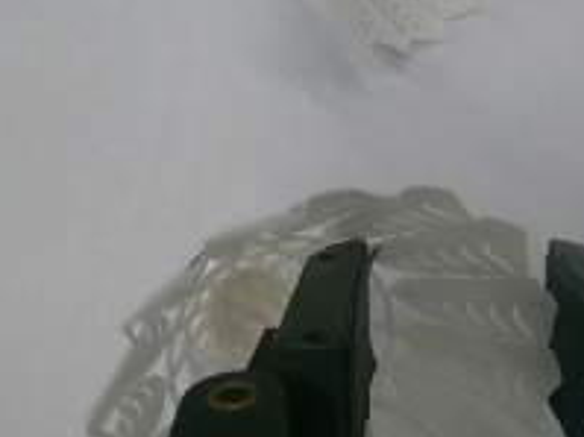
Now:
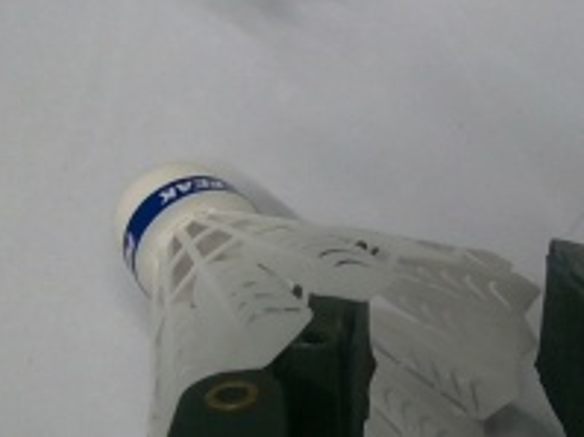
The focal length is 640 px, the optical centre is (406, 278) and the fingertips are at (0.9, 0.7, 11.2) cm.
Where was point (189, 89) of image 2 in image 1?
[259, 155]
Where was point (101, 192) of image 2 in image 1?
[172, 252]
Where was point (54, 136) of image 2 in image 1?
[126, 192]
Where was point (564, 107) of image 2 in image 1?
out of view
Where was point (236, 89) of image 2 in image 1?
[305, 158]
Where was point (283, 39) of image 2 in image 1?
[352, 112]
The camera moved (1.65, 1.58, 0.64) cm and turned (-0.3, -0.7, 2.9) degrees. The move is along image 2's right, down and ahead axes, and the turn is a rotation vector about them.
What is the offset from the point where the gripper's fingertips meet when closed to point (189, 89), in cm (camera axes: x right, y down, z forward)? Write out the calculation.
Same point in image 1: (259, 155)
Lens distortion: small
Corrected for the turn = (259, 155) rotated by (0.3, 0.7, -2.9) degrees = (261, 159)
Shift in x = 261 - 189 = 72 px
Pixels from centre = 261 - 406 = -145 px
Depth = (focal length × move right - pixels from centre × move ahead) / shift = (640 × 1.65 - (-145) × 0.64) / 72 = (1056 - (-92.8)) / 72 = 1148.8 / 72 = 16.0 cm
Right of the camera = (x - centre x) × depth / focal length = (189 - 406) × 16.0 / 640 = -5.4 cm
Down from the camera = (y - centre y) × depth / focal length = (89 - 278) × 16.0 / 640 = -4.7 cm
Offset = (right, down, depth) - fingertips = (-5.4, -4.7, 16.0) - (0.9, 0.7, 11.2) = (-6.3, -5.4, 4.8) cm
Between the fingers? no
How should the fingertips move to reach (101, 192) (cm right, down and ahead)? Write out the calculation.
Same point in image 1: (172, 252)
Lens distortion: small
Corrected for the turn = (172, 252) rotated by (0.3, 0.7, -2.9) degrees = (180, 260)
Shift in x = 180 - 101 = 79 px
Pixels from centre = 180 - 406 = -226 px
Depth = (focal length × move right - pixels from centre × move ahead) / shift = (640 × 1.65 - (-226) × 0.64) / 79 = (1056 - (-144.64)) / 79 = 1200.64 / 79 = 15.2 cm
Right of the camera = (x - centre x) × depth / focal length = (101 - 406) × 15.2 / 640 = -7.2 cm
Down from the camera = (y - centre y) × depth / focal length = (192 - 278) × 15.2 / 640 = -2.0 cm
Offset = (right, down, depth) - fingertips = (-7.2, -2.0, 15.2) - (0.9, 0.7, 11.2) = (-8.1, -2.7, 4.0) cm
Between the fingers? no
